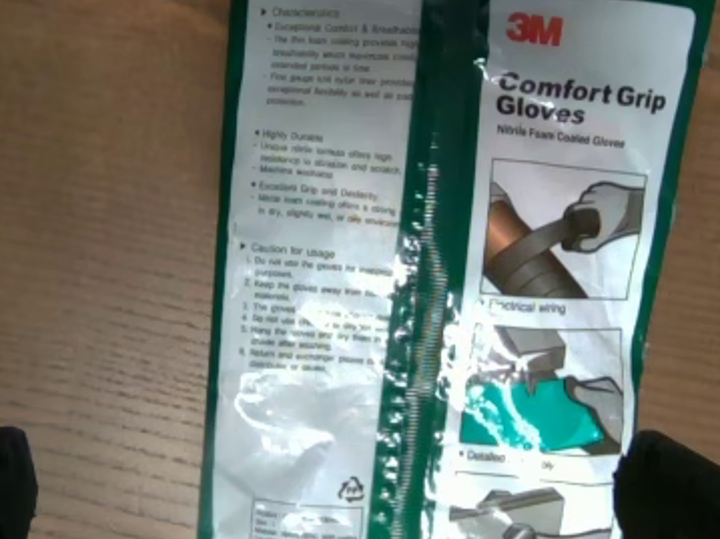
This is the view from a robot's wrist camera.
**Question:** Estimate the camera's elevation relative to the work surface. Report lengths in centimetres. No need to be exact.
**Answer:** Around 20 cm

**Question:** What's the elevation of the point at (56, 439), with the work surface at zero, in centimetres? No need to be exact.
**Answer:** Around 0 cm

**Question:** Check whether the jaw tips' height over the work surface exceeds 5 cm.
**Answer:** Yep

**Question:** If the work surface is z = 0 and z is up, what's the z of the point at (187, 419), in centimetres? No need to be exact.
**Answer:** Around 0 cm

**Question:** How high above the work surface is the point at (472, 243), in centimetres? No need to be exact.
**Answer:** Around 2 cm

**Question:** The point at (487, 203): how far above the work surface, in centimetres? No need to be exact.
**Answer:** Around 2 cm

